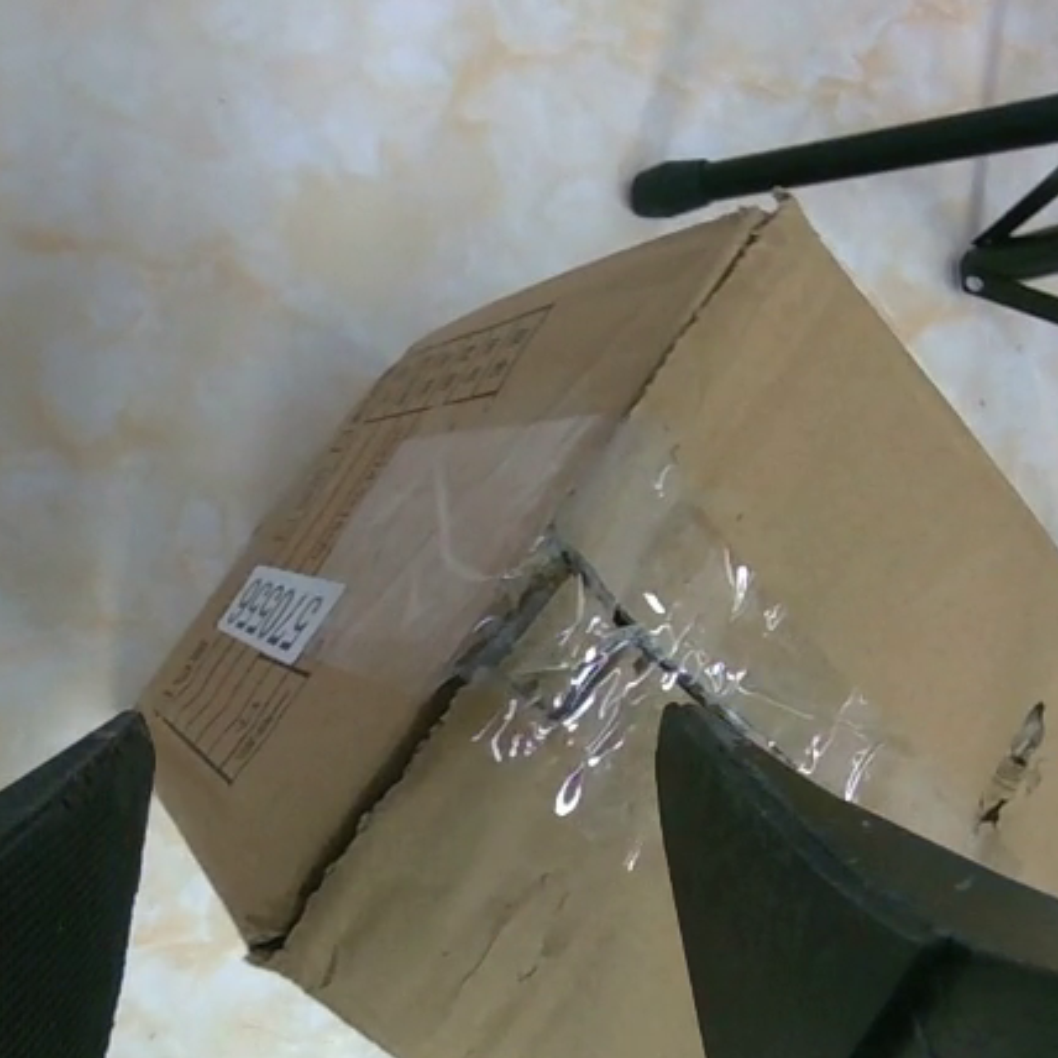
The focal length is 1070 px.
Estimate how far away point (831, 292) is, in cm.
18.0
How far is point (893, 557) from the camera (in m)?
0.188
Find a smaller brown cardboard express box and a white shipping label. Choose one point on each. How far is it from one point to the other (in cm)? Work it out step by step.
Smaller brown cardboard express box: pixel (681, 414), depth ≈ 16.9 cm
White shipping label: pixel (280, 606), depth ≈ 23.8 cm
Difference across the image ≈ 7.8 cm
Depth difference = 23.8 - 16.9 = 6.9 cm
Distance = √(difference across the image² + depth difference²) = √(7.8² + 6.9²) = 10.4 cm
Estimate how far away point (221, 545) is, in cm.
32.8
